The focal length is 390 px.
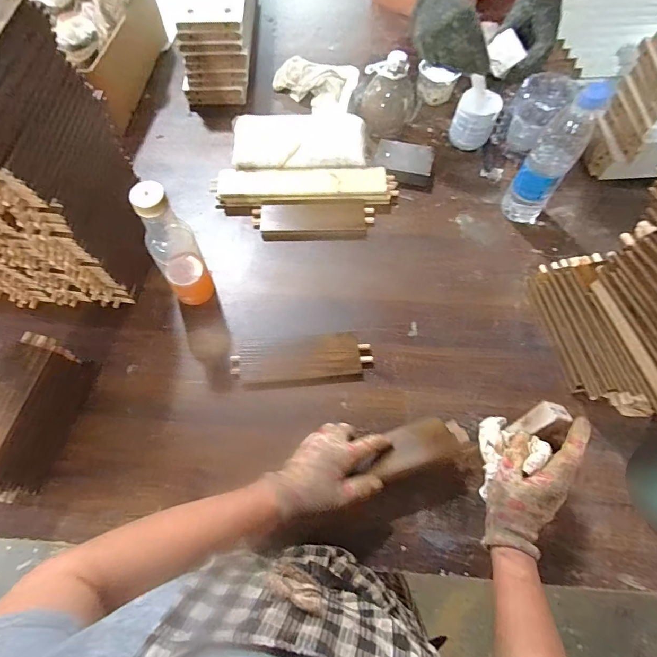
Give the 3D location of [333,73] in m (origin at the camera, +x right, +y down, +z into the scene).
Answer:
(0.005, -0.468, 0.771)

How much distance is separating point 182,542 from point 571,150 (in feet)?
2.32

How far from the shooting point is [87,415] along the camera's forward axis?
1.717 feet

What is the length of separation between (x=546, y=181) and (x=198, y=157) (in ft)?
1.95

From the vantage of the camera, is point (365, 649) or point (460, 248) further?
point (460, 248)

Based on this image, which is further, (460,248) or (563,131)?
(460,248)

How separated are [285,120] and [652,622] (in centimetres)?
158.4

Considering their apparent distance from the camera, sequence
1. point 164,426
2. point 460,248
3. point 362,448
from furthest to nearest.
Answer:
point 460,248
point 164,426
point 362,448

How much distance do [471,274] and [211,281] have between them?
41.8 cm

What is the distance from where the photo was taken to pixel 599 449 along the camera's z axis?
542 mm

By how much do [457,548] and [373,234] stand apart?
19.18 inches

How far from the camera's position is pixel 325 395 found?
1.850ft

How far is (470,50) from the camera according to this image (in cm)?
62.7

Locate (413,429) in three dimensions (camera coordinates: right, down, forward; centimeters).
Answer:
(11.0, 13.4, 51.7)

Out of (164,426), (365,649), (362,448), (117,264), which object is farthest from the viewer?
(117,264)

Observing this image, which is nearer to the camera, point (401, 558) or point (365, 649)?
point (365, 649)

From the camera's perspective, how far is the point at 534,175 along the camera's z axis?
63.7cm

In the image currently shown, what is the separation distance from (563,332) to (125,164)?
0.67 metres

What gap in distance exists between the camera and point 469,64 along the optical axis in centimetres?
63.9

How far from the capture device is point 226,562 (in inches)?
11.76

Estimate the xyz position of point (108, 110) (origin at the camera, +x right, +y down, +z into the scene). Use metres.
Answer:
(-0.406, -0.398, 0.728)

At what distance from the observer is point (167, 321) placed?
1.968ft

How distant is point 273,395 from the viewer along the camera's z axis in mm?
557
